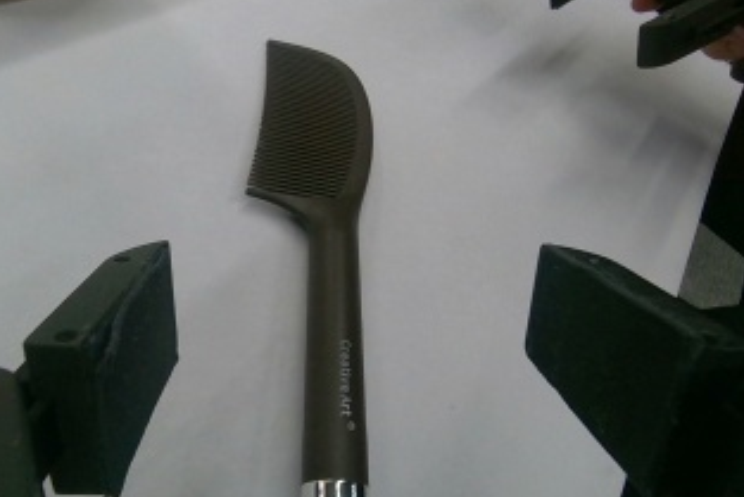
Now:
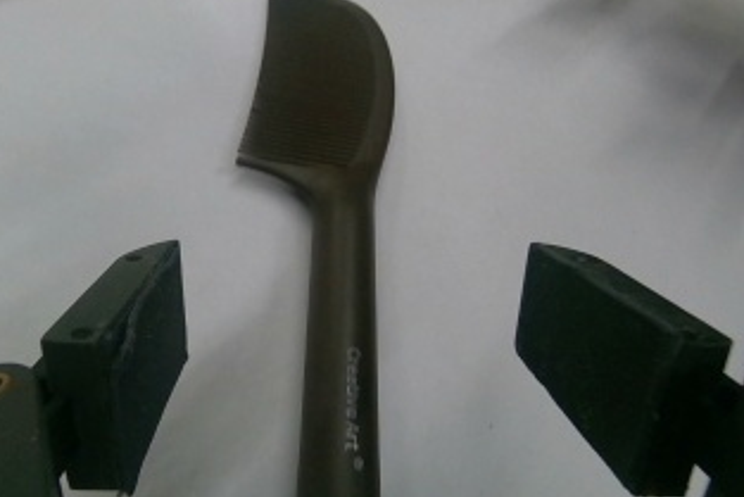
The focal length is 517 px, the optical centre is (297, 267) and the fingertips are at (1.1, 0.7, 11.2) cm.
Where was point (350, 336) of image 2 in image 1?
[343, 330]
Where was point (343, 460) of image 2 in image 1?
[339, 423]
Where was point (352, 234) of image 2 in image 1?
[342, 253]
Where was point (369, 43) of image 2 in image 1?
[351, 94]
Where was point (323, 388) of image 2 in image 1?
[321, 371]
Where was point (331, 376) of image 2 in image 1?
[327, 362]
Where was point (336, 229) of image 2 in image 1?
[328, 250]
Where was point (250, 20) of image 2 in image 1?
[252, 71]
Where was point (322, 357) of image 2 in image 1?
[319, 348]
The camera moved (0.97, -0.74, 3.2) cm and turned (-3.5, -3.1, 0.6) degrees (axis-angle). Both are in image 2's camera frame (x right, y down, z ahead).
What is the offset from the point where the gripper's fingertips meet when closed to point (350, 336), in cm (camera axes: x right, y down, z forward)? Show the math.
Match in image 1: (343, 330)
Lens distortion: small
With the camera's turn undone = (343, 330) rotated by (3.5, 3.1, -0.6) degrees = (372, 298)
Shift in y = 298 − 336 = -38 px
Pixels from centre = 298 − 267 = 31 px
Depth = (focal length × move down − pixels from centre × move ahead) ÷ shift = (517 × (-0.74) − 31 × 3.2) ÷ (-38) = (-382.58 − 99.2) ÷ (-38) = -481.78 ÷ (-38) = 12.7 cm
Right of the camera = (x − centre x) × depth ÷ focal length = (350 − 297) × 12.7 ÷ 517 = 1.3 cm
Down from the camera = (y − centre y) × depth ÷ focal length = (336 − 267) × 12.7 ÷ 517 = 1.7 cm
Offset = (right, down, depth) − fingertips = (1.3, 1.7, 12.7) − (1.1, 0.7, 11.2) = (0.2, 1.0, 1.5) cm
Between the fingers? maybe
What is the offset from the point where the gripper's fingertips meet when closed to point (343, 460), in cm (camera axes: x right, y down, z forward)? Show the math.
Match in image 1: (339, 423)
Lens distortion: small
With the camera's turn undone = (339, 423) rotated by (3.5, 3.1, -0.6) degrees = (368, 389)
Shift in y = 389 − 460 = -71 px
Pixels from centre = 389 − 267 = 122 px
Depth = (focal length × move down − pixels from centre × move ahead) ÷ shift = (517 × (-0.74) − 122 × 3.2) ÷ (-71) = (-382.58 − 390.4) ÷ (-71) = -772.98 ÷ (-71) = 10.9 cm
Right of the camera = (x − centre x) × depth ÷ focal length = (343 − 297) × 10.9 ÷ 517 = 1.0 cm
Down from the camera = (y − centre y) × depth ÷ focal length = (460 − 267) × 10.9 ÷ 517 = 4.1 cm
Offset = (right, down, depth) − fingertips = (1.0, 4.1, 10.9) − (1.1, 0.7, 11.2) = (-0.1, 3.4, -0.3) cm
Between the fingers? no
